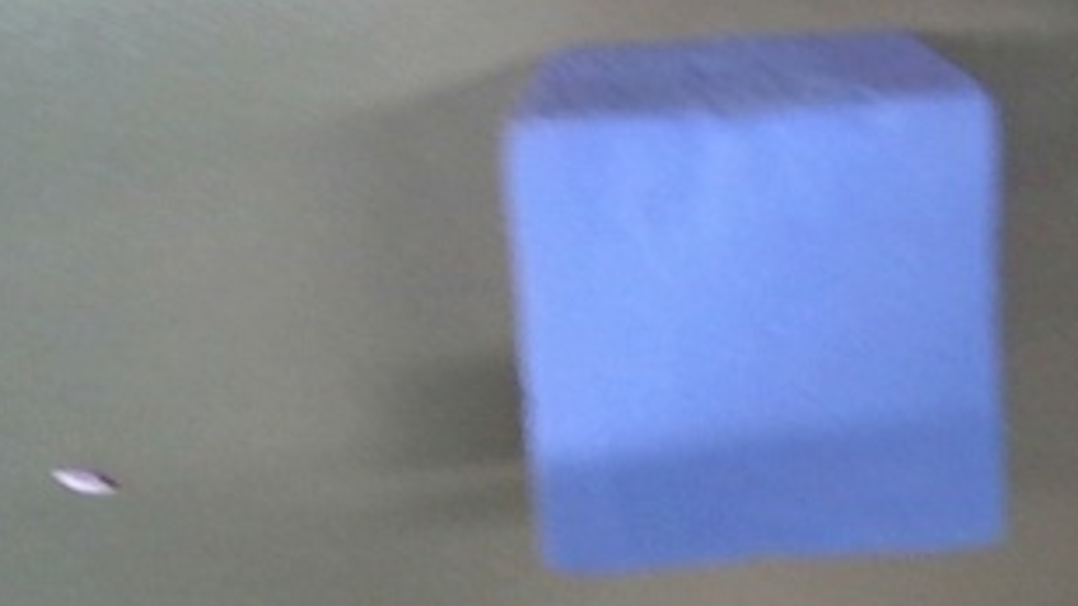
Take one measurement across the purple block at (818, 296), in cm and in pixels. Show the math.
Real span ~ 5.8 cm
Opposite edges: (517, 316), (999, 284)
Span in pixels = sqrt((999 - 517)**2 + (316 - 284)**2) = 483 px
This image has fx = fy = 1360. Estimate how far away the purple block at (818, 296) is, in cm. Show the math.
Depth = focal length * real span / span in pixels = 1360 * 5.8 / 483 = 16.3 cm
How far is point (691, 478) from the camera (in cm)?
16.7
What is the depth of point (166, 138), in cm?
21.6
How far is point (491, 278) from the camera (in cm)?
22.3
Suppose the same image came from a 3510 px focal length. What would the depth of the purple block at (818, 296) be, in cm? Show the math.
Depth = focal length * real span / span in pixels = 3510 * 5.8 / 483 = 42.1 cm
